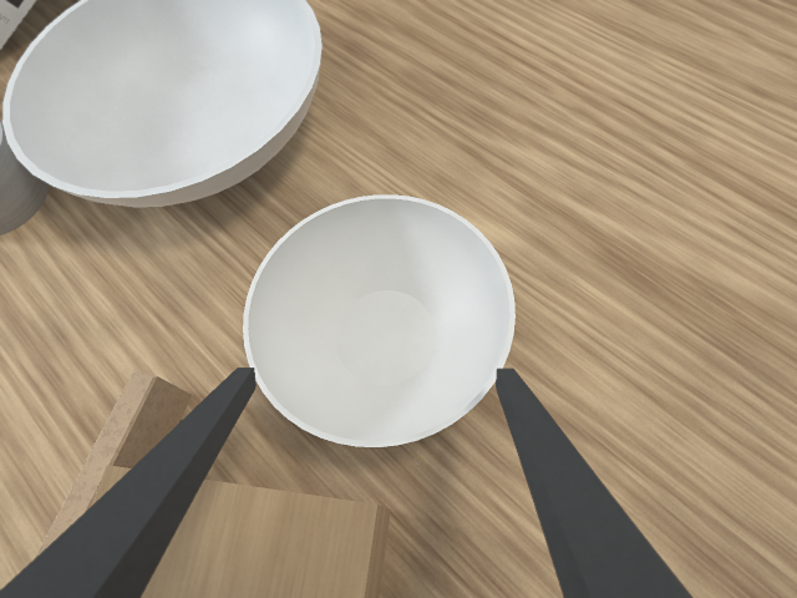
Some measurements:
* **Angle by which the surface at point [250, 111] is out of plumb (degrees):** 90 degrees
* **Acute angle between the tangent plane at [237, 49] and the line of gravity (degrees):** 56 degrees
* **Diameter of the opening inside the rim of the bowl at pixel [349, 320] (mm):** 86 millimetres
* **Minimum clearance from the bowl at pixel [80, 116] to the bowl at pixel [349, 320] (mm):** 33 millimetres
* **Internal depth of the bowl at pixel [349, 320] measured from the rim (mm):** 27 millimetres
